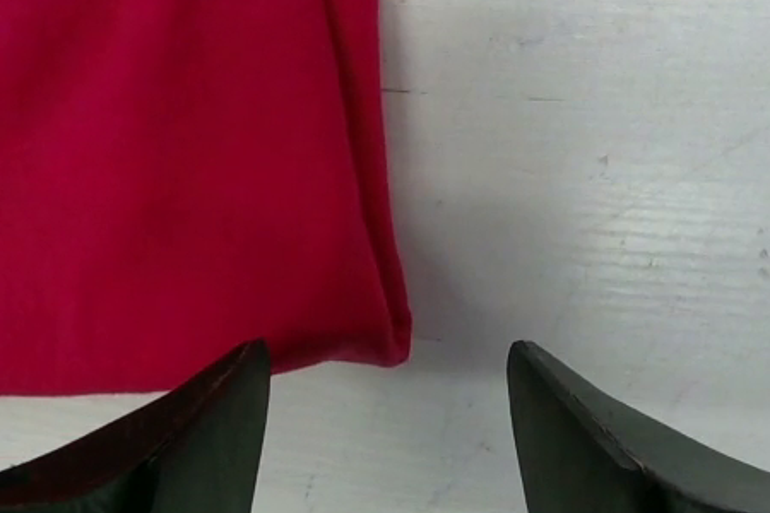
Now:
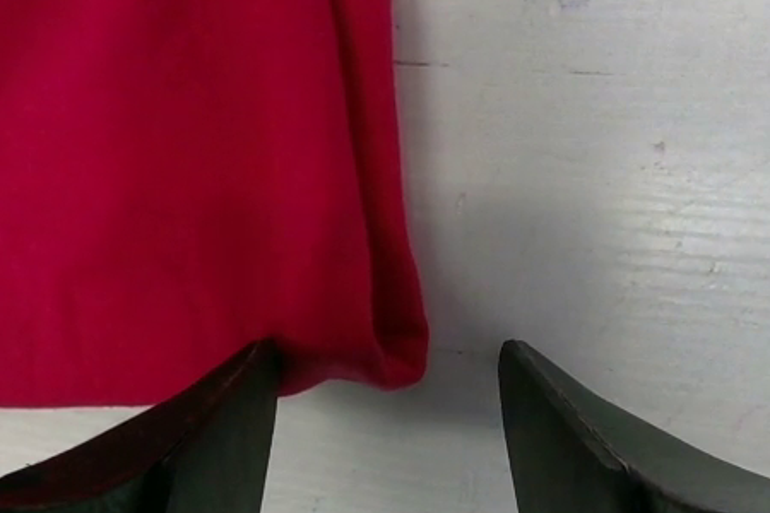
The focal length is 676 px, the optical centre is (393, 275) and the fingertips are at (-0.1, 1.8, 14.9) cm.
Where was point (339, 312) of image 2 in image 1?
[339, 303]
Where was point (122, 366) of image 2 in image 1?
[138, 356]
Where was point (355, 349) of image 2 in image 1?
[350, 336]
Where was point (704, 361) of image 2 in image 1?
[647, 343]
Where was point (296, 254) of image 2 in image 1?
[297, 254]
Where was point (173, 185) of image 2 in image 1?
[189, 195]
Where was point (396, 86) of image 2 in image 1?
[383, 110]
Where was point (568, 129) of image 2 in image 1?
[527, 145]
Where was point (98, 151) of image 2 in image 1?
[123, 166]
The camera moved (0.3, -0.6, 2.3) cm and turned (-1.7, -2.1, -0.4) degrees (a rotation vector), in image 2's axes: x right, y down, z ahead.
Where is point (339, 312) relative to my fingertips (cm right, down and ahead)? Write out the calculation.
Same point in image 1: (339, 303)
Lens distortion: small
With the camera's turn undone = (339, 303) rotated by (1.7, 2.1, 0.4) degrees = (364, 283)
Disparity in y = 283 − 312 = -29 px
Pixels from centre = 283 − 275 = 8 px
Depth = (focal length × move down − pixels from centre × move ahead) ÷ disparity = (676 × (-0.6) − 8 × 2.3) ÷ (-29) = (-405.6 − 18.4) ÷ (-29) = -424 ÷ (-29) = 14.6 cm
Right of the camera = (x − centre x) × depth ÷ focal length = (339 − 393) × 14.6 ÷ 676 = -1.2 cm
Down from the camera = (y − centre y) × depth ÷ focal length = (312 − 275) × 14.6 ÷ 676 = 0.8 cm
From the fingertips = (right, down, depth) − fingertips = (-1.2, 0.8, 14.6) − (-0.1, 1.8, 14.9) = (-1.1, -1.0, -0.3) cm
Between the fingers? maybe
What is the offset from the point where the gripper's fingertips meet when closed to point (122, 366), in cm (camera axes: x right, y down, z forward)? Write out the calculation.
Same point in image 1: (138, 356)
Lens distortion: small
With the camera's turn undone = (138, 356) rotated by (1.7, 2.1, 0.4) degrees = (166, 333)
Disparity in x = 166 − 122 = 44 px
Pixels from centre = 166 − 393 = -227 px
Depth = (focal length × move right − pixels from centre × move ahead) ÷ disparity = (676 × 0.3 − (-227) × 2.3) ÷ 44 = (202.8 − (-522.1)) ÷ 44 = 724.9 ÷ 44 = 16.5 cm
Right of the camera = (x − centre x) × depth ÷ focal length = (122 − 393) × 16.5 ÷ 676 = -6.6 cm
Down from the camera = (y − centre y) × depth ÷ focal length = (366 − 275) × 16.5 ÷ 676 = 2.2 cm
From the fingertips = (right, down, depth) − fingertips = (-6.6, 2.2, 16.5) − (-0.1, 1.8, 14.9) = (-6.5, 0.4, 1.6) cm
Between the fingers? no
